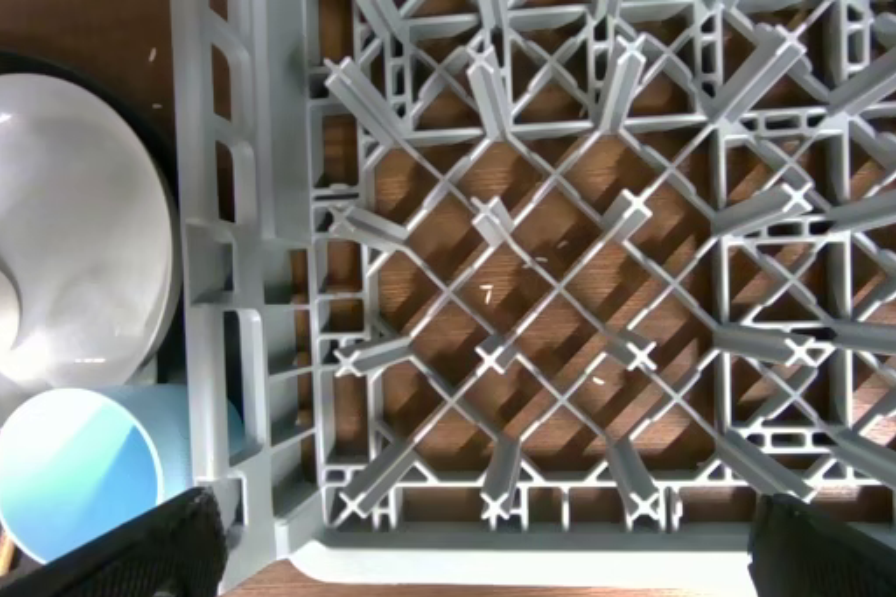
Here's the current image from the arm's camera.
[request] How far ahead of your fingertips is the blue cup at (x=76, y=482), counting only the way the gripper faces? Measure in m. Reply in plain English.
[reply] Roughly 0.134 m.
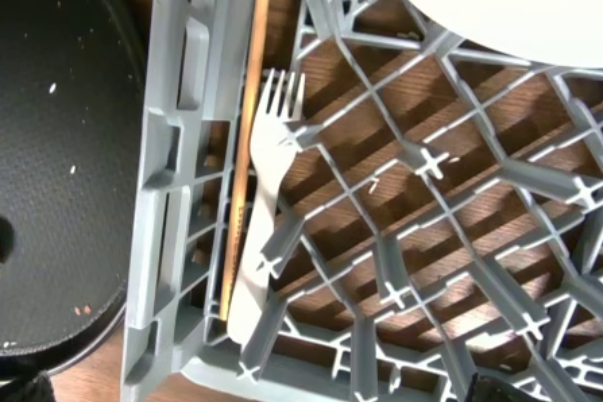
[request] How far ahead of your fingertips is the white plastic fork at (x=271, y=184), counting only the way the gripper faces? Measure in m. Reply in plain English.
[reply] Roughly 0.159 m.
